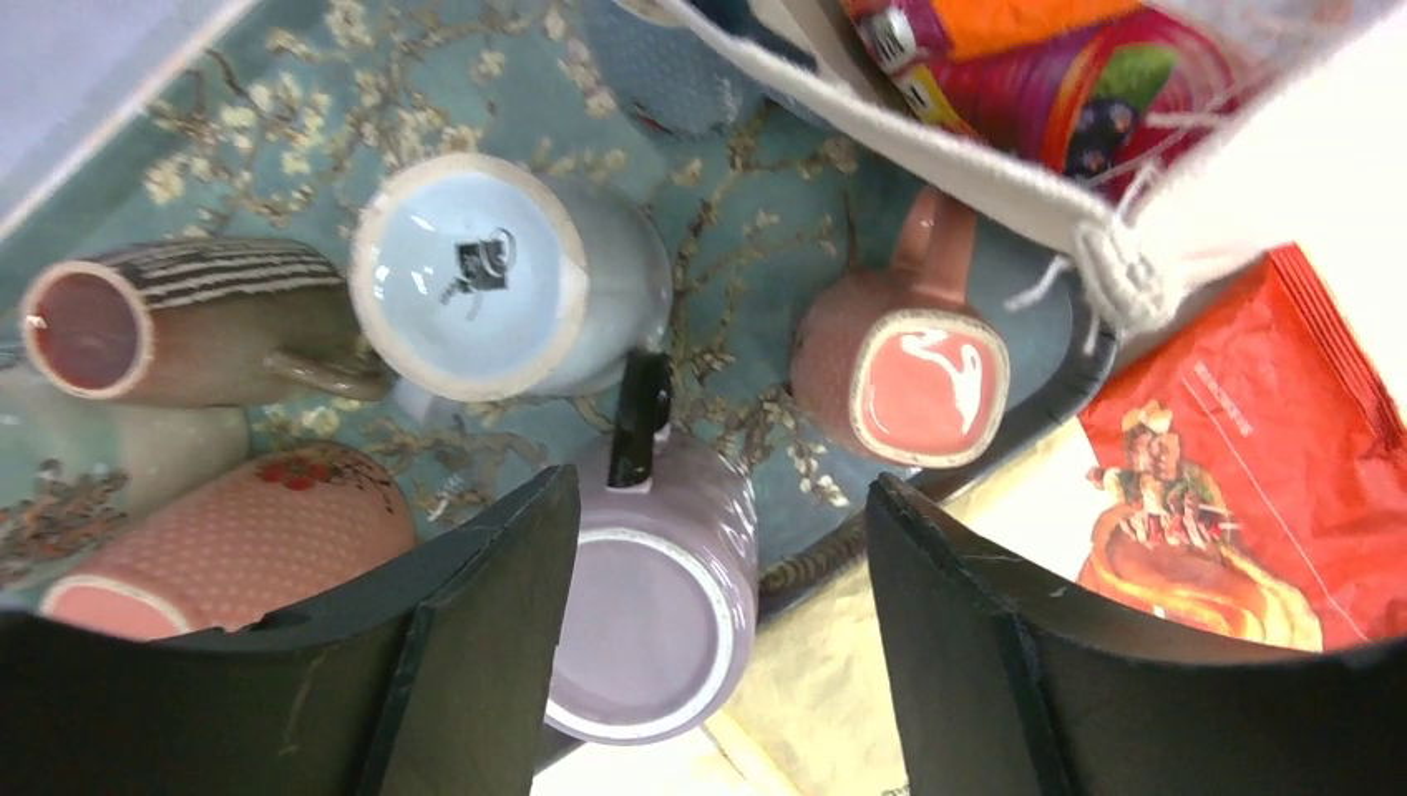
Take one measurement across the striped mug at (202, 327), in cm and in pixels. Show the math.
Physical size ≈ 5.6 cm
Edges: (199, 239), (206, 407)
Size in pixels = √((206 − 199)² + (407 − 239)²) = 168 px
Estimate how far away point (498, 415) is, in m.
0.296
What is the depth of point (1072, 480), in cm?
27.1
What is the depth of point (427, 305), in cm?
19.7
